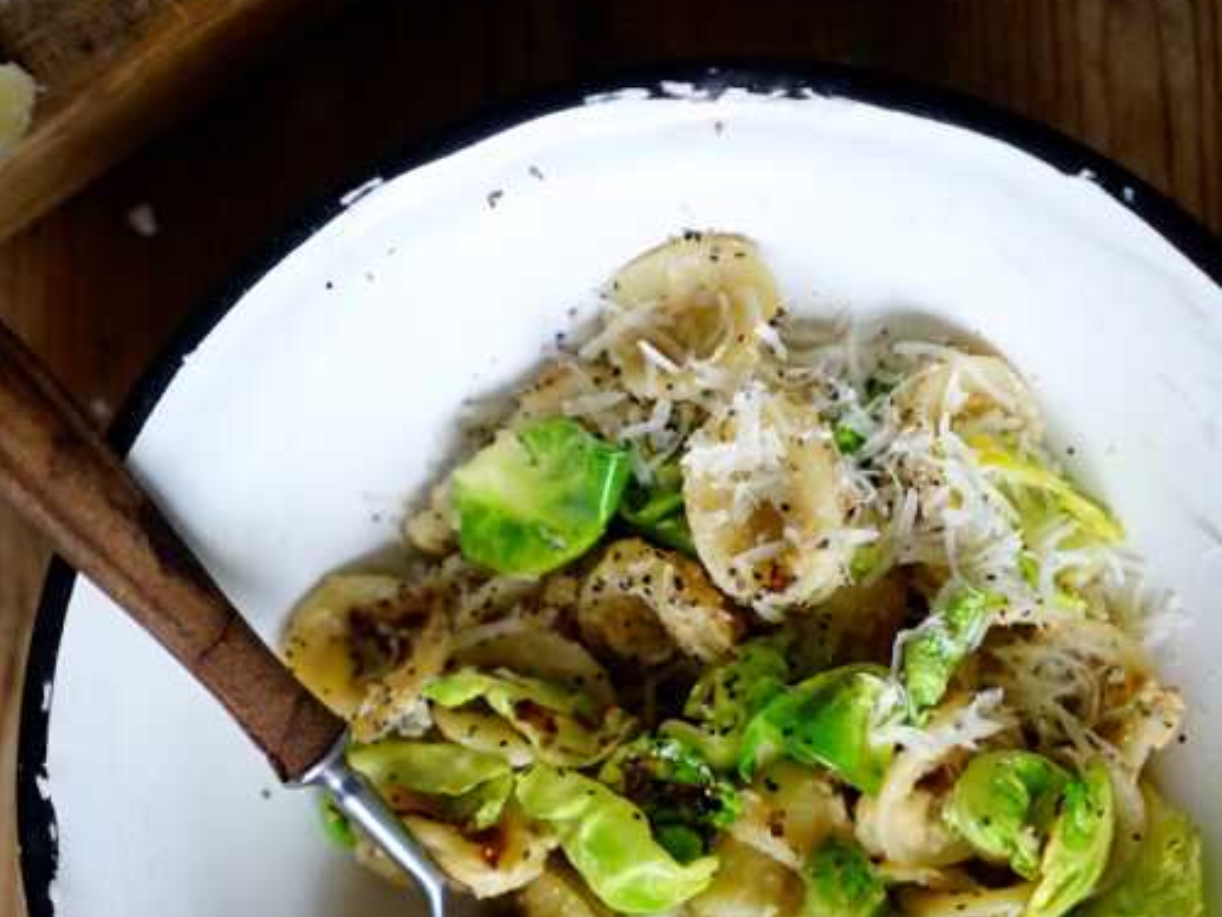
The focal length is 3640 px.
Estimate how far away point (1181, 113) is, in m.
0.60
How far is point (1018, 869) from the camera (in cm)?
54.1
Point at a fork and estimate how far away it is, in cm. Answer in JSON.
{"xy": [140, 569], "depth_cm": 53.2}
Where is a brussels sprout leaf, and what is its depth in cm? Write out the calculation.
Location: (611, 842)
Edges: (523, 774), (686, 901)
Apparent span = √((686 − 523)² + (901 − 774)²) = 207 px
Physical span ≈ 3.1 cm
Distance from the camera = focal length × physical span / apparent span = 3640 × 3.1 / 207 = 54.5 cm
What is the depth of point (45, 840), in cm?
54.2
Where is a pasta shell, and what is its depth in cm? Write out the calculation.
Location: (769, 506)
Edges: (750, 388), (786, 610)
Apparent span = √((786 − 750)² + (610 − 388)²) = 225 px
Physical span ≈ 3.4 cm
Distance from the camera = focal length × physical span / apparent span = 3640 × 3.4 / 225 = 55.0 cm
